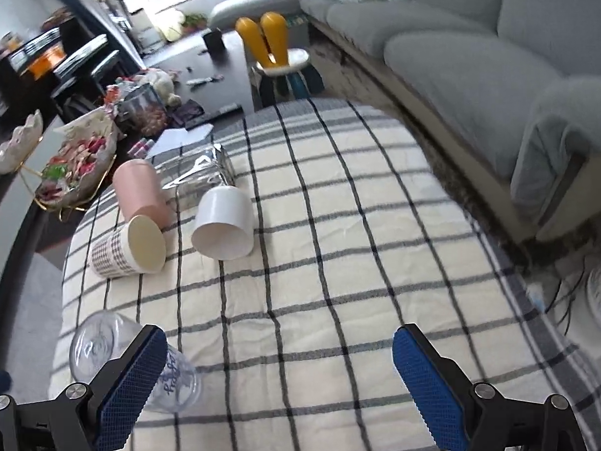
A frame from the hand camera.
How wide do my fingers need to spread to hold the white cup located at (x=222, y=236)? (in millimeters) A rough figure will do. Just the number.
61
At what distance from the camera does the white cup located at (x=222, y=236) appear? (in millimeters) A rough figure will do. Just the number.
313
